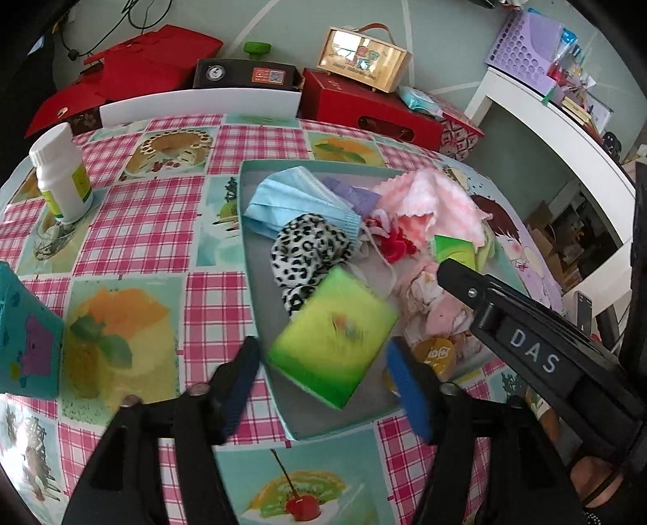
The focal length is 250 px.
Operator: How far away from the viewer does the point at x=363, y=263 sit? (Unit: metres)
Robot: 0.206m
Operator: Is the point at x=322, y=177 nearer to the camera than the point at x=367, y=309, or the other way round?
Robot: the point at x=367, y=309
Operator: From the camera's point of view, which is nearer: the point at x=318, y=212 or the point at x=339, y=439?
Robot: the point at x=339, y=439
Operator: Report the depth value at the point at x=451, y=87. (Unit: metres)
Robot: 0.579m
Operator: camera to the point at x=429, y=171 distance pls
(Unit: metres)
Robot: 0.239m
